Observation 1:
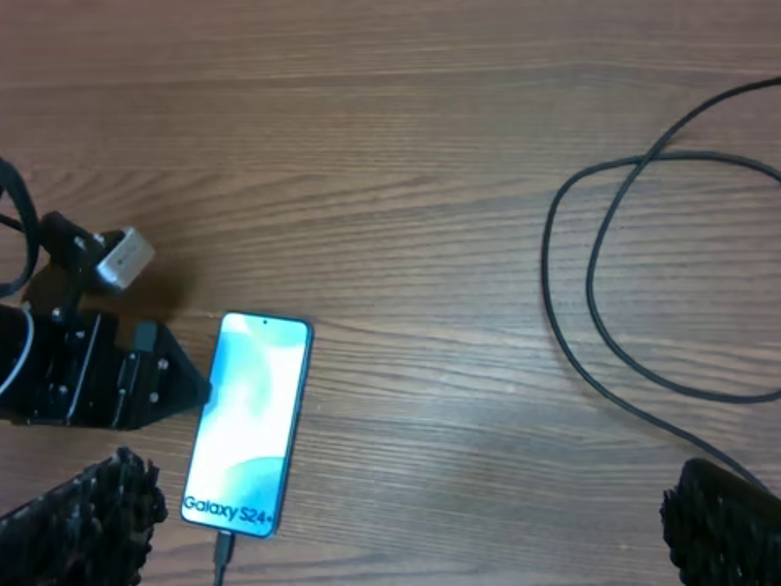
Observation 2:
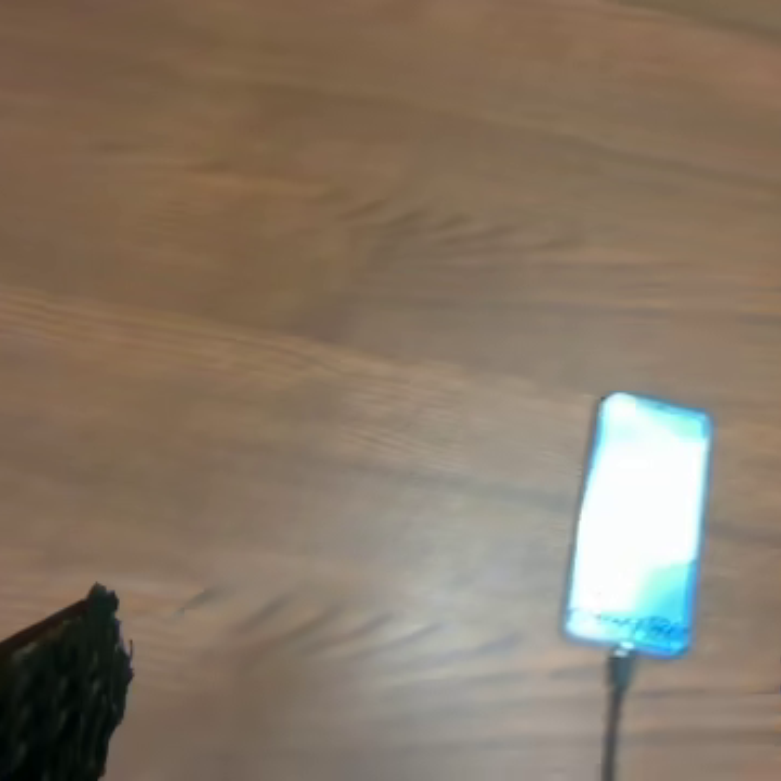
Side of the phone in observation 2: right.
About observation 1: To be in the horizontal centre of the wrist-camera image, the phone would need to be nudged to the right.
